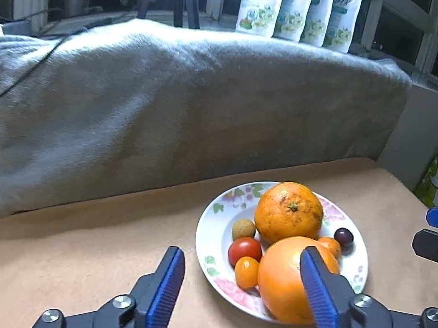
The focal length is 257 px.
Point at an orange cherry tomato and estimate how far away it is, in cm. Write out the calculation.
Location: (245, 271)
Edge pixels: (245, 291), (247, 255)
Size in pixels = sqrt((247 - 245)**2 + (291 - 255)**2) = 36 px
Real size ~ 3.2 cm
Distance from the camera = focal length * real size / size in pixels = 257 * 3.2 / 36 = 22.8 cm
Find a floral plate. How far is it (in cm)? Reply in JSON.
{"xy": [211, 239], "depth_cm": 24.6}
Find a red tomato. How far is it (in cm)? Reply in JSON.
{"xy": [244, 249], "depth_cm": 23.5}
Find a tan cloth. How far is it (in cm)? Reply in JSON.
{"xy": [60, 283], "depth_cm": 18.9}
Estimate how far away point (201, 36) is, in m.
0.224
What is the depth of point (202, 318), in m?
0.201
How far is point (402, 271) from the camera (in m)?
0.263
